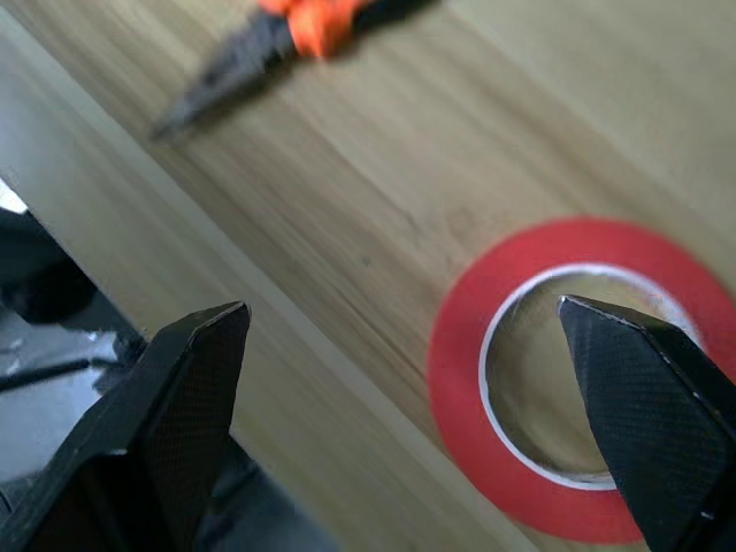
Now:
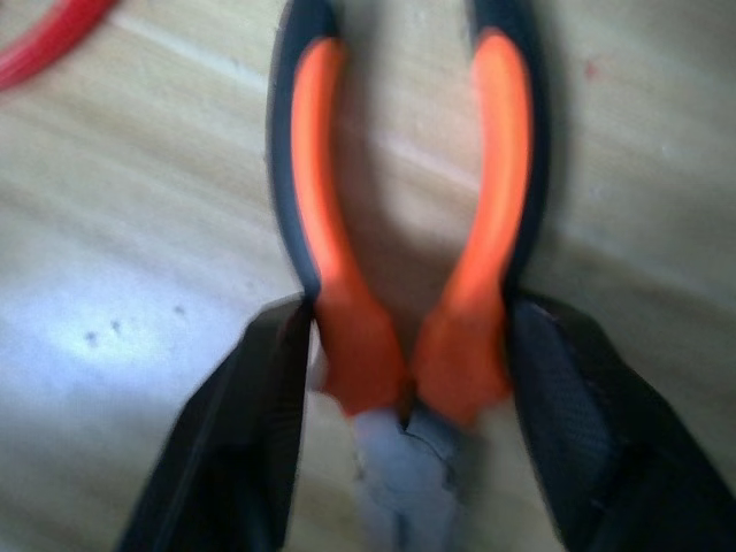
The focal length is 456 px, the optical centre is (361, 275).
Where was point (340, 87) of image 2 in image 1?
out of view
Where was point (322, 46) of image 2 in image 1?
out of view
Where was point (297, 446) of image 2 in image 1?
on the gripper
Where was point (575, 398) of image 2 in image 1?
on the gripper
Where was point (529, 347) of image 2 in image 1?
on the gripper
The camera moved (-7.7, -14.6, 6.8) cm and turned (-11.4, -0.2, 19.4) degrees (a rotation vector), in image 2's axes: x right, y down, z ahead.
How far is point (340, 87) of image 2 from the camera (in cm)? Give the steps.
Same point in image 1: out of view, so can't triangulate
Depth ≈ 9.6 cm
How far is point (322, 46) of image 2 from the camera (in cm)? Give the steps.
Same point in image 1: out of view, so can't triangulate
Depth ≈ 9.1 cm
